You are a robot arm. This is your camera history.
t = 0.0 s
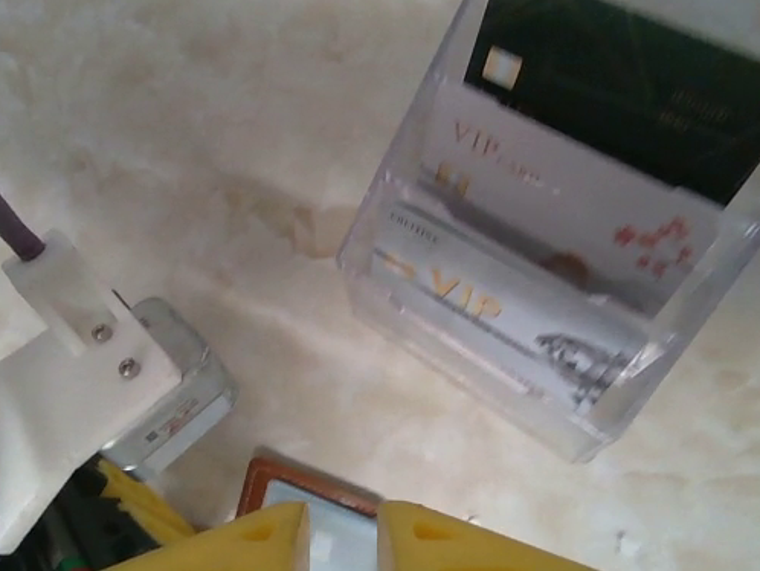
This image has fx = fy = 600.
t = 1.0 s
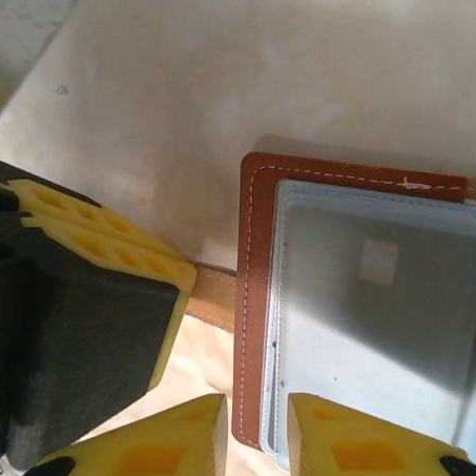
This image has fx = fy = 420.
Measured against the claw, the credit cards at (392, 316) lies right.
